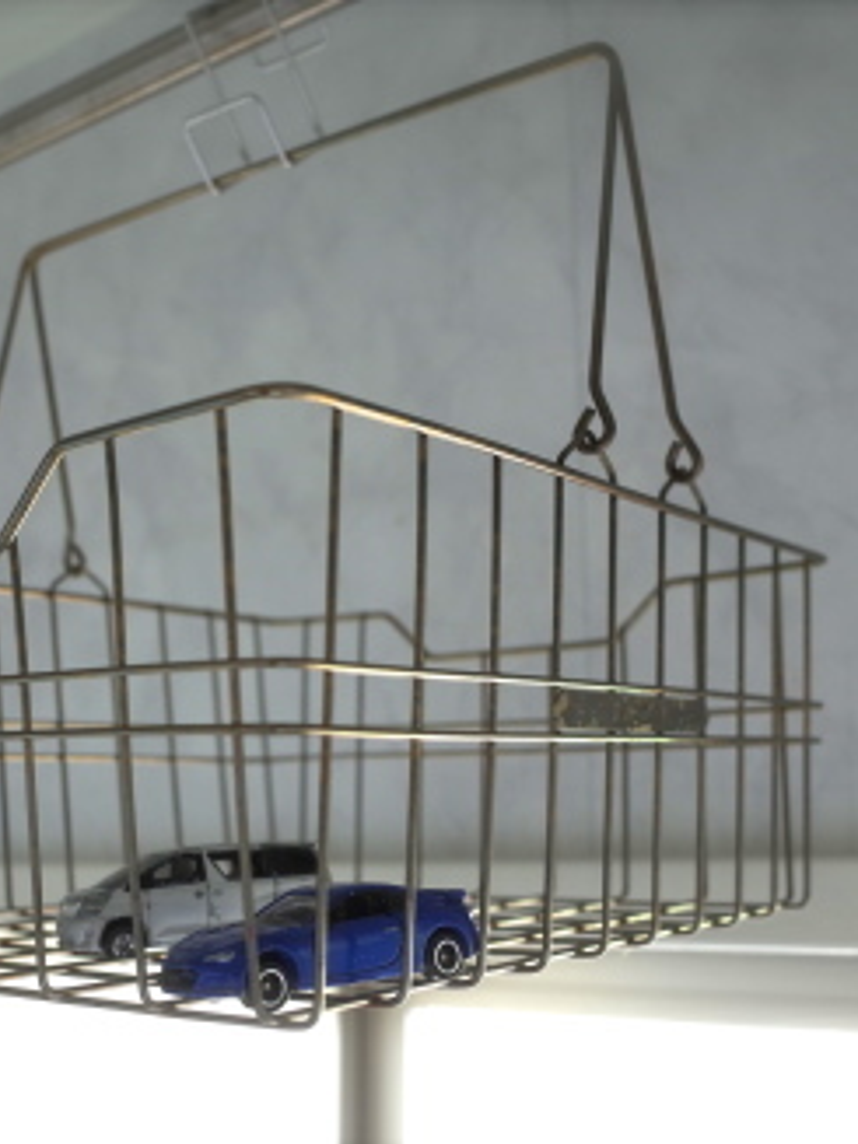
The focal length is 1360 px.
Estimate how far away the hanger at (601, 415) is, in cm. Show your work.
Edge pixels: (615, 50), (598, 456)
True span ≈ 11.7 cm
Apparent span = √((615 - 598)² + (456 - 50)²) = 406 px
Depth = focal length · true span / apparent span = 1360 · 11.7 / 406 = 39.2 cm
